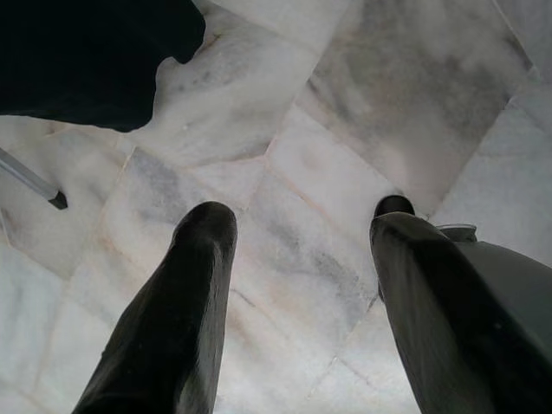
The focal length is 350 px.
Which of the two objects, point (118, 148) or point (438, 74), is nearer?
point (438, 74)

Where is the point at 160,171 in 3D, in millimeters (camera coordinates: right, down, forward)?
(-226, -71, 688)

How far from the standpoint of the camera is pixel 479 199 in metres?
0.579

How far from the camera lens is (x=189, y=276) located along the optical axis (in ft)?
0.215

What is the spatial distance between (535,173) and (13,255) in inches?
40.76

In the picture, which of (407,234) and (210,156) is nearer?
(407,234)

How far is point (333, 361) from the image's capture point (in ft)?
2.094

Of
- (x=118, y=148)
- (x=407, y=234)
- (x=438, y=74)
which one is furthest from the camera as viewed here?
(x=118, y=148)

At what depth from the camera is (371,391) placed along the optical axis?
2.061ft

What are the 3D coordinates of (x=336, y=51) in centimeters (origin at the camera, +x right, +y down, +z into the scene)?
(10.7, -27.5, 61.3)

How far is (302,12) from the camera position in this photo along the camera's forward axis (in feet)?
2.043

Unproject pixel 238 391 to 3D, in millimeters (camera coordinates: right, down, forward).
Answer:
(-72, 359, 679)

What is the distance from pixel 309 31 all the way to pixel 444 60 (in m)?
0.237

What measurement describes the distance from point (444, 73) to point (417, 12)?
11.4 cm

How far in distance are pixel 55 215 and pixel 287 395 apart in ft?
1.980

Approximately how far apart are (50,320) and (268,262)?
0.509 m

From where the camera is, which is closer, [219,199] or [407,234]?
[407,234]

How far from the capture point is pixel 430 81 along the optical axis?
1.921ft

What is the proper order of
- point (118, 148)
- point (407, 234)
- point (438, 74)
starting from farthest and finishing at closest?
point (118, 148)
point (438, 74)
point (407, 234)

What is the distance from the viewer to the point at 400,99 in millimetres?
595

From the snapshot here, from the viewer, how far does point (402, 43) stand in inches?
23.28

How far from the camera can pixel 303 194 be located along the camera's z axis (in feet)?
2.078

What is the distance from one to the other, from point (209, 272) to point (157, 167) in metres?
0.666
